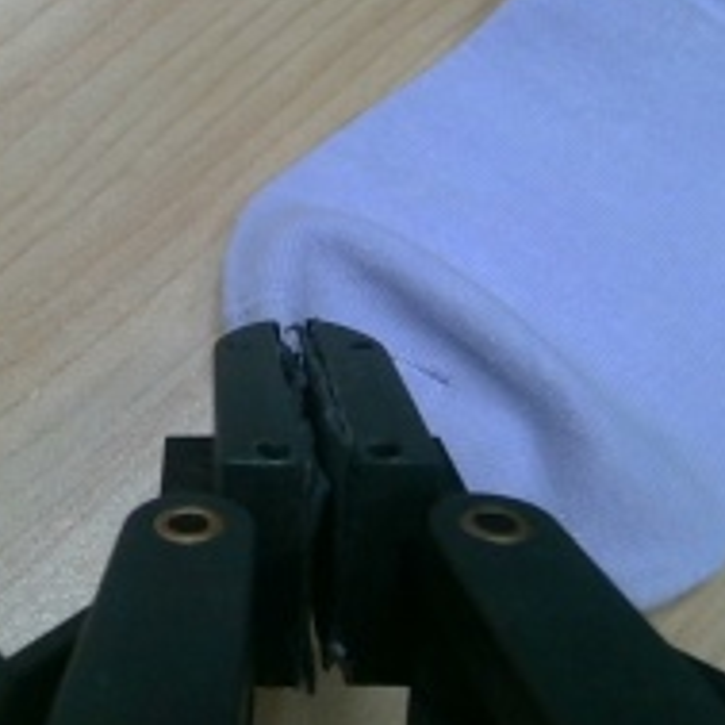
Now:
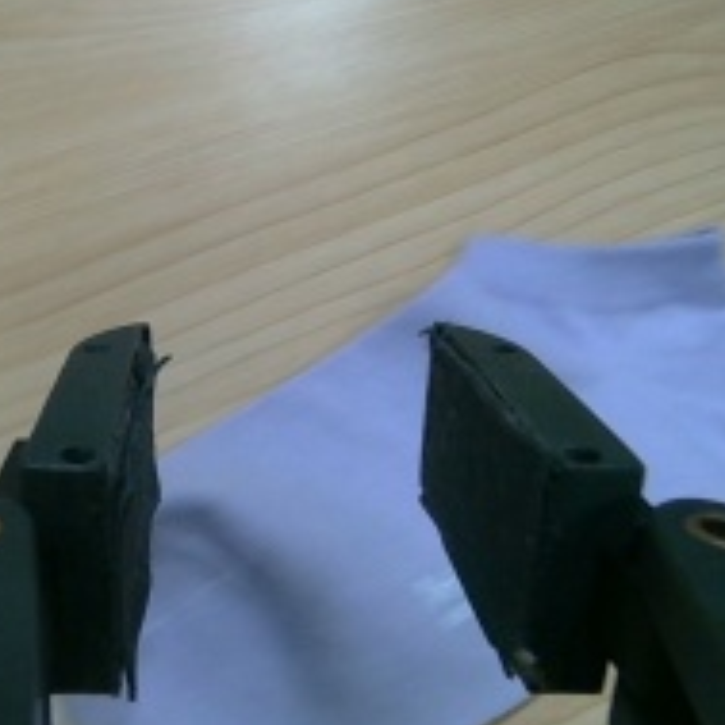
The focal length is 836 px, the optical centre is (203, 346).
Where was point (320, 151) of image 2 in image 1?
out of view
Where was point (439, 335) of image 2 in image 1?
on the gripper
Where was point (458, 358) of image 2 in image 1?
on the gripper
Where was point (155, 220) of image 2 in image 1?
out of view
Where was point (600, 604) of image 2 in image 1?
on the gripper
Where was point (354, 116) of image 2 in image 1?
out of view
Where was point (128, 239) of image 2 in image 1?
out of view
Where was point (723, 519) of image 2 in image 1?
on the gripper
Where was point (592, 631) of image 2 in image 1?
on the gripper
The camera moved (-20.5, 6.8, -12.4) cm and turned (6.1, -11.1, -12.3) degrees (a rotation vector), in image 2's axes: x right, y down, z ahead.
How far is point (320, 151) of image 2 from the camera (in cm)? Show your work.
Same point in image 1: out of view, so can't triangulate
Depth by eye ≈ 24.1 cm
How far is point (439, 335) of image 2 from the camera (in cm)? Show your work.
Same point in image 1: it moves with the camera, so can't triangulate
Depth by eye ≈ 10.6 cm
